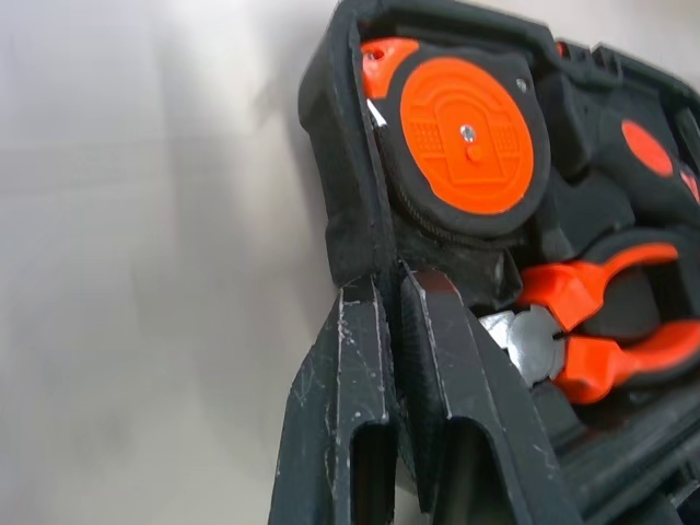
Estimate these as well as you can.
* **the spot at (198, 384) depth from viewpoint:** 10.3 centimetres
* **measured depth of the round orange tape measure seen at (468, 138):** 11.5 centimetres
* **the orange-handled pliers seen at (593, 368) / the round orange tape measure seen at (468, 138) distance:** 7.4 centimetres
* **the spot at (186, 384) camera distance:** 10.3 centimetres
